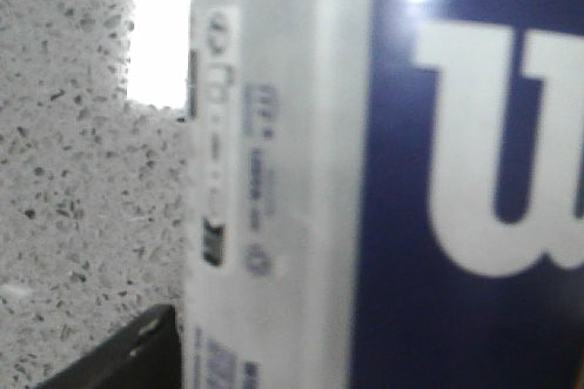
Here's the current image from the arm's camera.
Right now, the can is 0.056 meters from the gripper tips.
